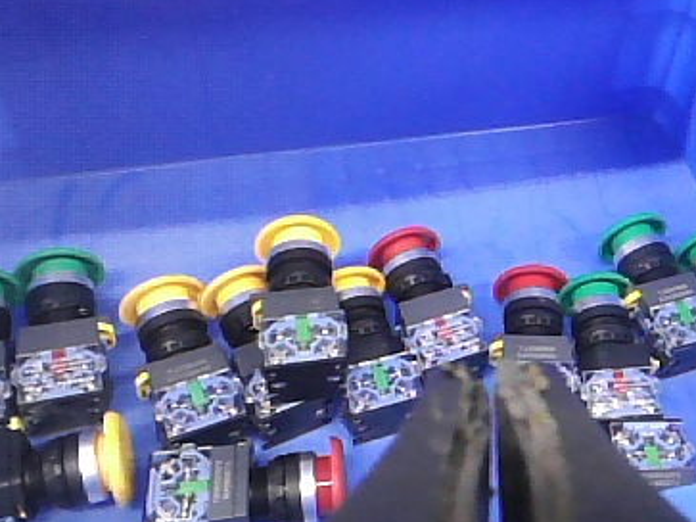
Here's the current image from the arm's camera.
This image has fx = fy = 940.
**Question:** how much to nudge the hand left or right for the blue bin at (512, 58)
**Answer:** Right: 1.9 centimetres.

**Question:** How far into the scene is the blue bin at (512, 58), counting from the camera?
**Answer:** About 52.2 centimetres.

